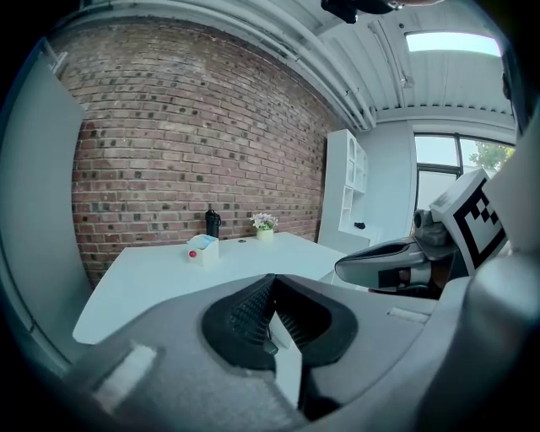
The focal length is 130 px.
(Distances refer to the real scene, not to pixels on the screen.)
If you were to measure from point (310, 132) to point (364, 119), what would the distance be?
1.381 m

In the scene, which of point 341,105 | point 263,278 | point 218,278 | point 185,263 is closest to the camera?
point 263,278

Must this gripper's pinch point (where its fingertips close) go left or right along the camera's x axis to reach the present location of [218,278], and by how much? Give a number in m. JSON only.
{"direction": "left", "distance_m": 0.210}

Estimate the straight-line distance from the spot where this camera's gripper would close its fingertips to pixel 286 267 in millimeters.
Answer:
512

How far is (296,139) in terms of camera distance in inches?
43.19

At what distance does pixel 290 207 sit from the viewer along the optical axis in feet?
3.922

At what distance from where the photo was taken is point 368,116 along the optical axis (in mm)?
1359

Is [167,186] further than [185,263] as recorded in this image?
Yes

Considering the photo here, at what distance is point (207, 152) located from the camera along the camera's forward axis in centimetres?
68.4

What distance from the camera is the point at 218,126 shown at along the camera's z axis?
26.91 inches

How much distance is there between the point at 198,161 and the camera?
2.177ft

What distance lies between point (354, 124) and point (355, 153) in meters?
1.042

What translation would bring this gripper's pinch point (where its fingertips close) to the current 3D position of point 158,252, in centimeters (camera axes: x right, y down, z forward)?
(-59.2, 14.0, 40.4)

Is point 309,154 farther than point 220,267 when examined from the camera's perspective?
Yes

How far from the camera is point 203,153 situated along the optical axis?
67.2cm

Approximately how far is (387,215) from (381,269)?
2418 mm

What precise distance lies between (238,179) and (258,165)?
0.641 ft

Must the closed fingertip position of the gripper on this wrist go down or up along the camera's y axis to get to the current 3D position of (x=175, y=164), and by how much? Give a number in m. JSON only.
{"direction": "up", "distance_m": 0.342}

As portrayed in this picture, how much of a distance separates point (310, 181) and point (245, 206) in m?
0.799

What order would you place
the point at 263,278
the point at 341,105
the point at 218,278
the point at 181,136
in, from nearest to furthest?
the point at 263,278, the point at 218,278, the point at 181,136, the point at 341,105

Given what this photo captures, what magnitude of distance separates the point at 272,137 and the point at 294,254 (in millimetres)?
894

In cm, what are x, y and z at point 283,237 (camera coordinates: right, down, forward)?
(10.0, 18.0, 101.5)

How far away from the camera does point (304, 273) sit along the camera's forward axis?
20.95 inches

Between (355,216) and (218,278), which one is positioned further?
(355,216)

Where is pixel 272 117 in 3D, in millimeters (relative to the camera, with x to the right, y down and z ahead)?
(5, -803, 896)

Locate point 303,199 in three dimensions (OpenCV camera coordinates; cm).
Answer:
(32.9, -16.3, 129.0)

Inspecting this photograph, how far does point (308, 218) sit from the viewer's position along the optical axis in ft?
4.599
